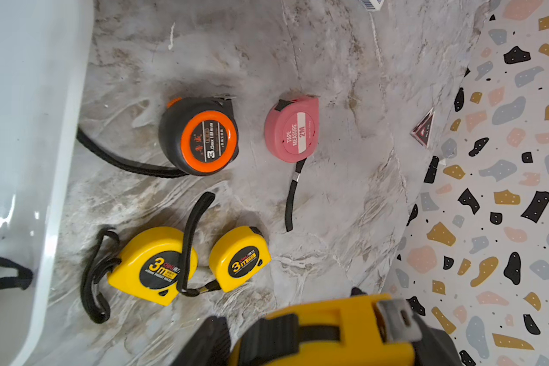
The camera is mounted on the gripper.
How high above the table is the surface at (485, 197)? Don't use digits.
Nine centimetres
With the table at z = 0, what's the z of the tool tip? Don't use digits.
Nineteen centimetres
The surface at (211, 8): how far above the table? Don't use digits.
Zero centimetres
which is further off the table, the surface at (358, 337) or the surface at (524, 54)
The surface at (358, 337)
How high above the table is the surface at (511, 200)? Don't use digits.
Thirteen centimetres
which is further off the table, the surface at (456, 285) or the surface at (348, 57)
The surface at (456, 285)
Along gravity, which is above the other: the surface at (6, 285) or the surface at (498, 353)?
The surface at (498, 353)
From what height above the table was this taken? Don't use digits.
Twenty-four centimetres
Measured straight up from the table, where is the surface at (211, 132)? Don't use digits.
Four centimetres
